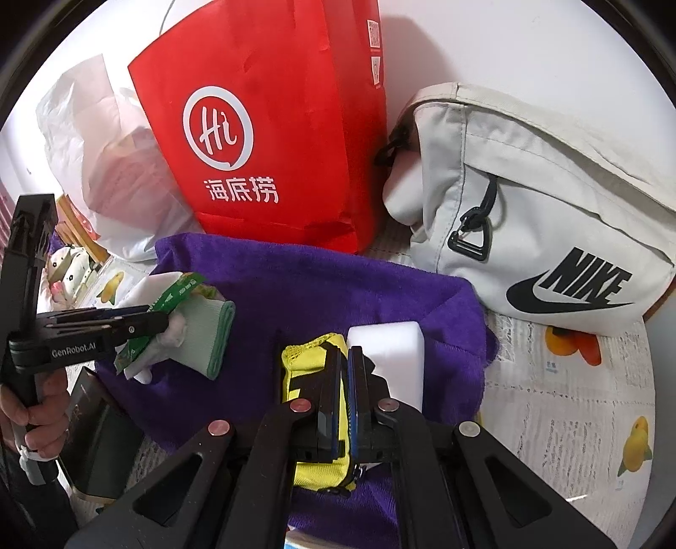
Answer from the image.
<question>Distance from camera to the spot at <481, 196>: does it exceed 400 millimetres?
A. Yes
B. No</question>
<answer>B.</answer>
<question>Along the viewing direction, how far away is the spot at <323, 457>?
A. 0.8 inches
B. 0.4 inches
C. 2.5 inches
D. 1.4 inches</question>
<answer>C.</answer>
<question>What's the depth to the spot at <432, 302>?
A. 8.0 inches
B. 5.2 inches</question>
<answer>A.</answer>
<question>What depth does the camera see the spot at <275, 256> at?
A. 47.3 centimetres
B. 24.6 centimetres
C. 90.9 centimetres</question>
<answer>B.</answer>
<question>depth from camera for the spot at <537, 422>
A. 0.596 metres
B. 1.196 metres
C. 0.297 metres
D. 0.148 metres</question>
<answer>D.</answer>
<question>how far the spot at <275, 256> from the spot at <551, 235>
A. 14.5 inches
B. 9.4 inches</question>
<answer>B.</answer>
